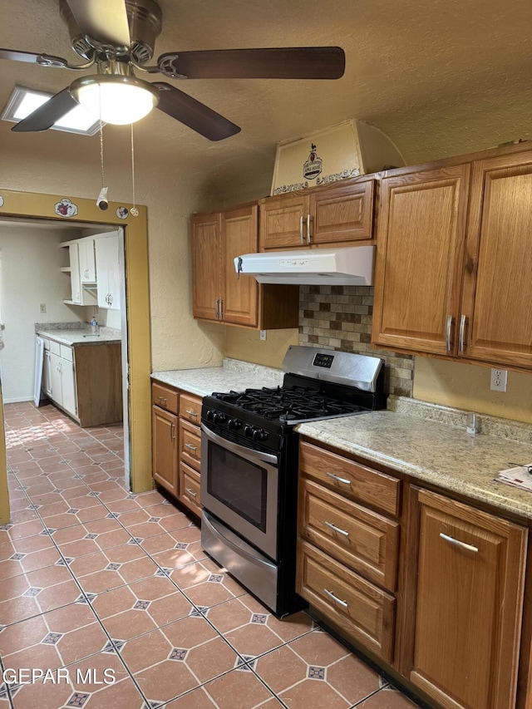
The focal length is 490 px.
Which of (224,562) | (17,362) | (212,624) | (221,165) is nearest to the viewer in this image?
(212,624)

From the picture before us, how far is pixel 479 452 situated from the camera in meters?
1.89

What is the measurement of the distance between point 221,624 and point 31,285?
17.7 ft

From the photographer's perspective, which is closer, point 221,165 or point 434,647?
point 434,647

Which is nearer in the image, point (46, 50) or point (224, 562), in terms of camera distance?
point (46, 50)

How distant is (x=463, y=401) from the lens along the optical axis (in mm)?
2266

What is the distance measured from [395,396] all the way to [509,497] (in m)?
1.12

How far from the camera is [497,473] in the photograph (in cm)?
166

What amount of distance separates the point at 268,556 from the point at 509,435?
4.00 ft

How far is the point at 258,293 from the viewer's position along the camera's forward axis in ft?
9.96

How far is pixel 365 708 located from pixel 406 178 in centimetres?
208

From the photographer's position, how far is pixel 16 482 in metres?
3.86

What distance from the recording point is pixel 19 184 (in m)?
3.04

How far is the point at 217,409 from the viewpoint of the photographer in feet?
8.76

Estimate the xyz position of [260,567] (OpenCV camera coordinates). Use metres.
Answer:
(-0.03, 1.03, 2.39)

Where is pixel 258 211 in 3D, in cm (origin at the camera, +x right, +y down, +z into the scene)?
(-4, -85, 292)

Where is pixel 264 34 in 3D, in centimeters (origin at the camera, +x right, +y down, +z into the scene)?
(0, -106, 163)

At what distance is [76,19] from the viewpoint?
3.71ft

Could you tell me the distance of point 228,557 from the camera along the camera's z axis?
8.65 feet

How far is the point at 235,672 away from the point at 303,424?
104 centimetres

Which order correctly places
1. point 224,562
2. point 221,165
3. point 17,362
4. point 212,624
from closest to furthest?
point 212,624, point 224,562, point 221,165, point 17,362

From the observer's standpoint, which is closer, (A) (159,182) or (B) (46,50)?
(B) (46,50)

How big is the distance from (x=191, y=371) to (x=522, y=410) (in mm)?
2396
